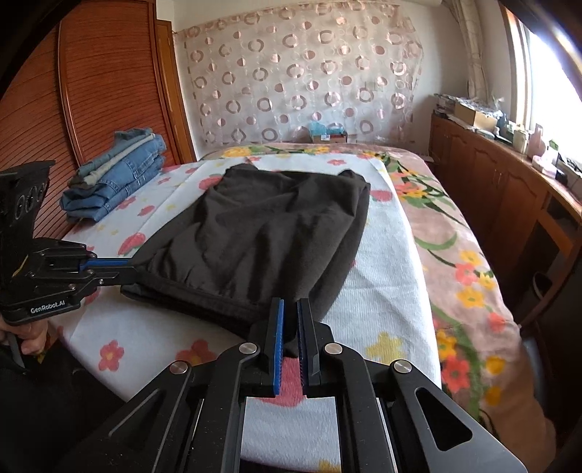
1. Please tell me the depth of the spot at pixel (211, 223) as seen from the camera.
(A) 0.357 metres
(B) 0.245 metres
B
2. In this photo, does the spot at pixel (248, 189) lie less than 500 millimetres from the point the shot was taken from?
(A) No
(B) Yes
B
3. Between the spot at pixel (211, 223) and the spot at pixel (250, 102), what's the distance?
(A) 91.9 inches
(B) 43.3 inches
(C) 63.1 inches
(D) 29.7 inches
A
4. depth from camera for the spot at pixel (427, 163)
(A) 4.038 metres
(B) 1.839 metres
B
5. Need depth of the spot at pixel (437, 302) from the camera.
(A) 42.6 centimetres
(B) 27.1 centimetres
A
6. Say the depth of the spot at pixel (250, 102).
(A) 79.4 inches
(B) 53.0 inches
A
